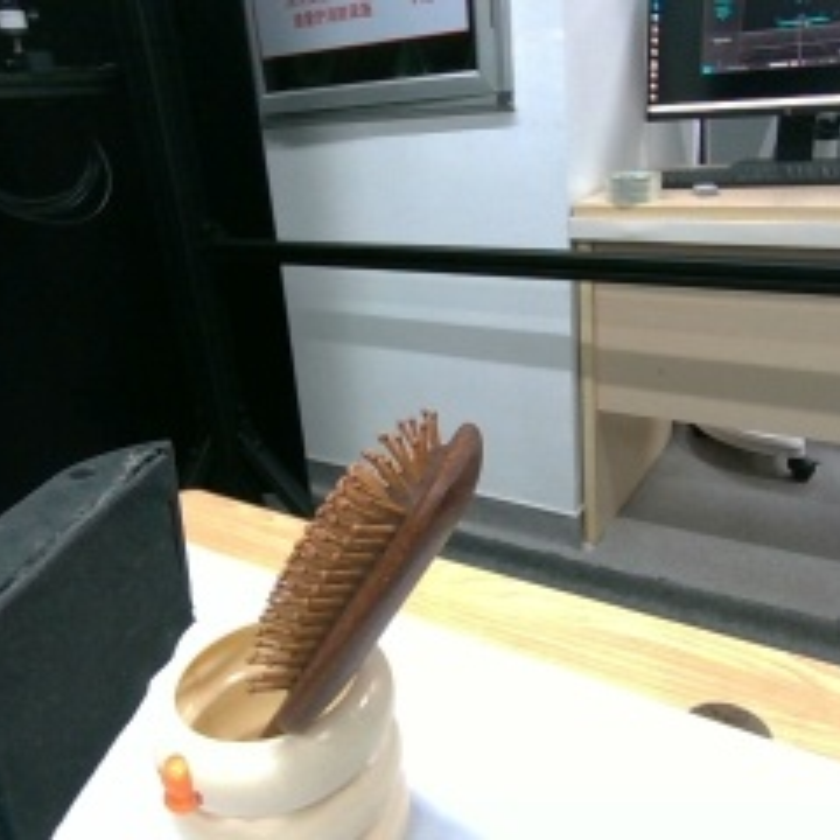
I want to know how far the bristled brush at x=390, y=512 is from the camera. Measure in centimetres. 24.6 centimetres
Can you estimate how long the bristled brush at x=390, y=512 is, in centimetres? 11.0 centimetres
